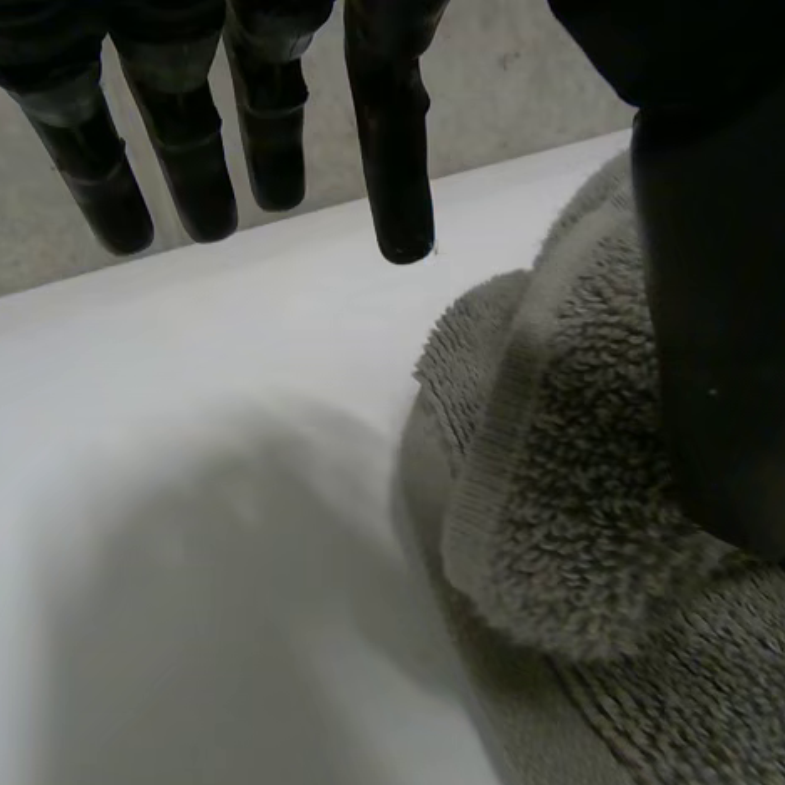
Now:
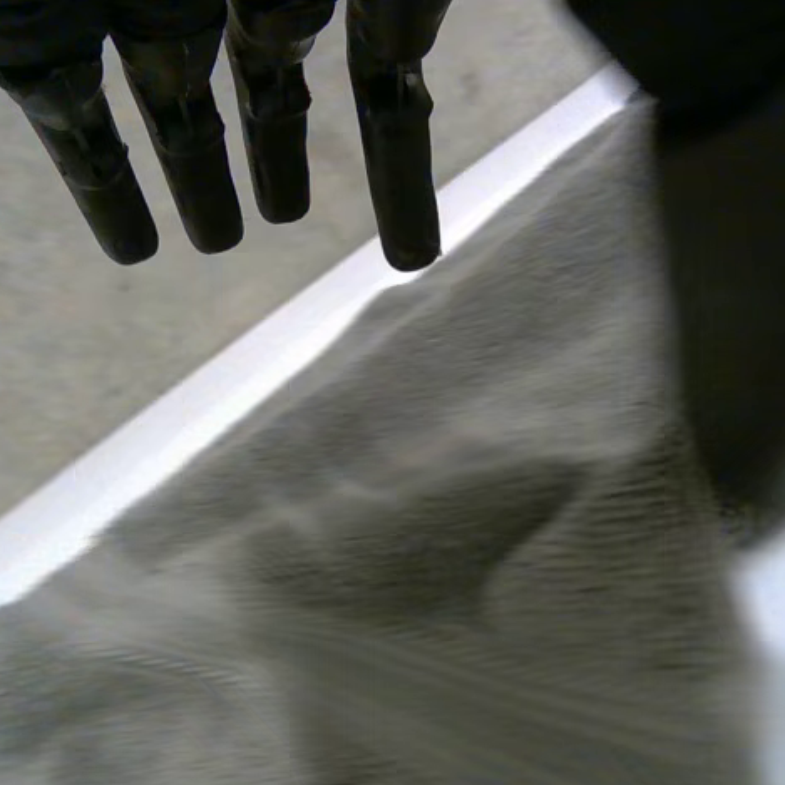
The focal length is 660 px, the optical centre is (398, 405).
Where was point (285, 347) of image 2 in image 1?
[39, 327]
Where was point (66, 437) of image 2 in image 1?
out of view
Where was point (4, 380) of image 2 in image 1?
out of view
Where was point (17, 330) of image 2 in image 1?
out of view
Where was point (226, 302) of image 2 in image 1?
out of view
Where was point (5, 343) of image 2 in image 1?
out of view
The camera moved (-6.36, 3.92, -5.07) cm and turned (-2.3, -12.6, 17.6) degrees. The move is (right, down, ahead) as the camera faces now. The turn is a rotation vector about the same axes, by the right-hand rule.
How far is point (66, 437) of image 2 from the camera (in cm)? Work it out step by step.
In image 1: out of view, so can't triangulate
Estimated depth ≈ 59.8 cm
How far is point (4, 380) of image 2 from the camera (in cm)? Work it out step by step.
In image 1: out of view, so can't triangulate
Estimated depth ≈ 56.9 cm
